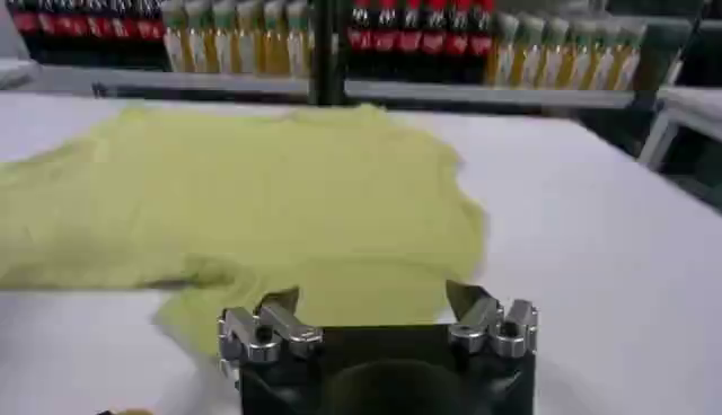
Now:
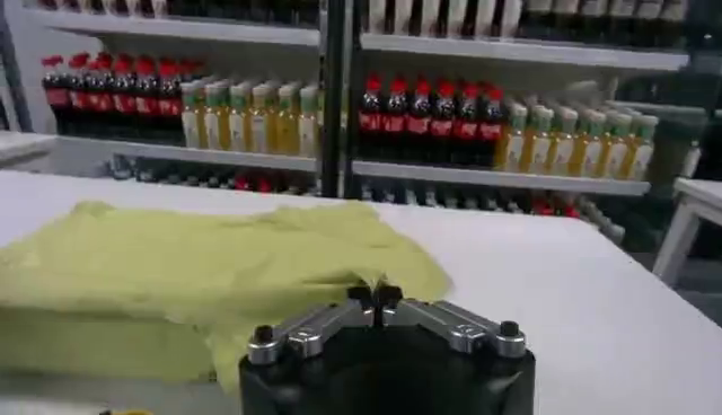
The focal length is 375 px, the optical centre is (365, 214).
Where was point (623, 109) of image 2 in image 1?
[612, 19]
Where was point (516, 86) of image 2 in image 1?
out of view
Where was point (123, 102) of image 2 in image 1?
[99, 25]
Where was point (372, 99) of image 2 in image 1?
[362, 15]
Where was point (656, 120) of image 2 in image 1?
[643, 27]
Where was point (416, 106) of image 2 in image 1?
[407, 21]
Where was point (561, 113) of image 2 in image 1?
[551, 24]
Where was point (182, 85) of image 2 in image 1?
[160, 4]
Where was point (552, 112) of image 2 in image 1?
[543, 23]
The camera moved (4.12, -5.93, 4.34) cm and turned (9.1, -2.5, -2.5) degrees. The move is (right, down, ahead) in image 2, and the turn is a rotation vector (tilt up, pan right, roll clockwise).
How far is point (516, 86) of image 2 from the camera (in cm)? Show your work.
Match in image 1: out of view, so can't triangulate
Depth: about 131.9 cm
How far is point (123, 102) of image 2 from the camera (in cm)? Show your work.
Match in image 1: (99, 25)
Lens distortion: small
Without the rotation = (99, 25) rotated by (-9.1, 2.5, 2.5) degrees = (145, 89)
Shift in x = 145 - 123 = 22 px
Pixels from centre = 145 - 365 = -220 px
Depth = (focal length * move right - pixels from centre * move ahead) / shift = (375 * 4.12 - (-220) * 4.34) / 22 = (1545 - (-954.8)) / 22 = 2499.8 / 22 = 113.6 cm
